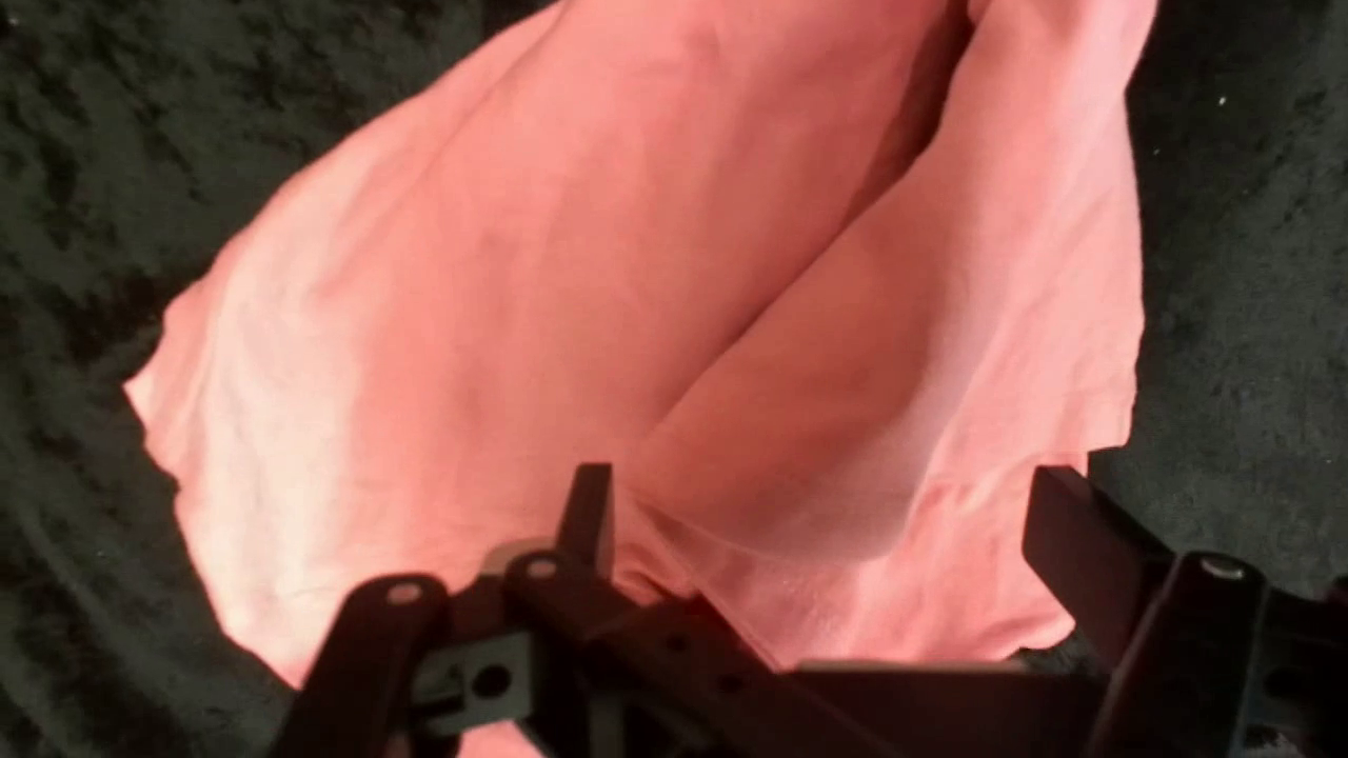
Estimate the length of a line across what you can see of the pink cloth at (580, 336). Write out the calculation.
True span ≈ 24.3 cm
Edges: (158, 351), (1141, 317)
Apparent span = √((1141 - 158)² + (351 - 317)²) = 984 px
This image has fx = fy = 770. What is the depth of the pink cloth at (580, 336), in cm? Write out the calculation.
Depth = focal length · true span / apparent span = 770 · 24.3 / 984 = 19.0 cm
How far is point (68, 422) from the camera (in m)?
0.18
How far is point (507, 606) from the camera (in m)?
0.11
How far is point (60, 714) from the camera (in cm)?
20.5
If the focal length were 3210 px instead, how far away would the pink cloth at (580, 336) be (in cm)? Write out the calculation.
Depth = focal length · true span / apparent span = 3210 · 24.3 / 984 = 79.3 cm
